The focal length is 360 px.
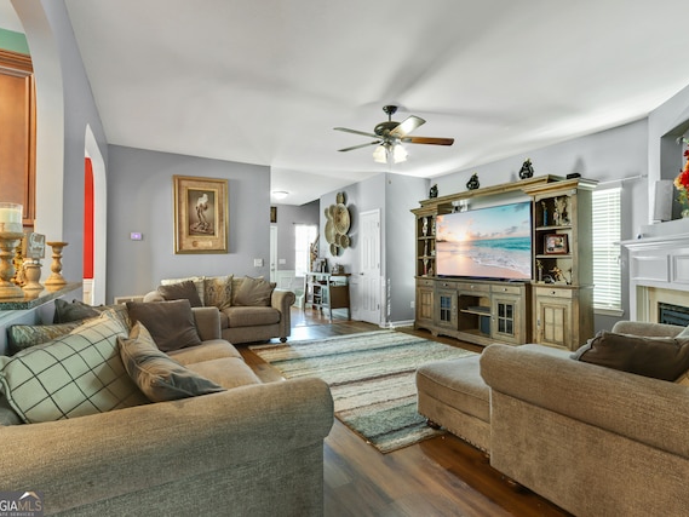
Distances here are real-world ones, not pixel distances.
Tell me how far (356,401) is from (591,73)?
3.12 m

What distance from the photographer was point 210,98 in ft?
11.0

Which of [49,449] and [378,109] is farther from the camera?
[378,109]

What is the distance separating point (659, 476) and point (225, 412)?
138cm

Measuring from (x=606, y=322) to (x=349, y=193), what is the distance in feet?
15.3

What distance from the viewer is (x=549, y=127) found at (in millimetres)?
3885

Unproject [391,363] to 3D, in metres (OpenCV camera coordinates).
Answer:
(0.50, 1.11, 3.80)

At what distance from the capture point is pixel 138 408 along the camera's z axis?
1045mm

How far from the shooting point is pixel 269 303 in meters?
4.93

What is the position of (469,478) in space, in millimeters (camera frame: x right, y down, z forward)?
(625, 1101, 1786)

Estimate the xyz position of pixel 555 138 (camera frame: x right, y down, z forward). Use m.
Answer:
(2.52, -1.43, 4.24)

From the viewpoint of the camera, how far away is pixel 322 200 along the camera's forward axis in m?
8.05

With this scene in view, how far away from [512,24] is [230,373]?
2.70 metres

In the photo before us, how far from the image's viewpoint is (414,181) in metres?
6.35

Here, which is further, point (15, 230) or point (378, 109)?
point (378, 109)

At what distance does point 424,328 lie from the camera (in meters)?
5.69

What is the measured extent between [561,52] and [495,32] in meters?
0.58

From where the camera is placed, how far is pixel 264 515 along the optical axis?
1.09 m

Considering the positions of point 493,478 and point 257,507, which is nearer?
point 257,507

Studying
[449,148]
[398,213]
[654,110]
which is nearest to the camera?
[654,110]

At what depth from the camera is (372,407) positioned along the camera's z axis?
2665mm

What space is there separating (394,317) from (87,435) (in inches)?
211

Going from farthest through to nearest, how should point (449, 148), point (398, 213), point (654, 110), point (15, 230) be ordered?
point (398, 213) → point (449, 148) → point (654, 110) → point (15, 230)
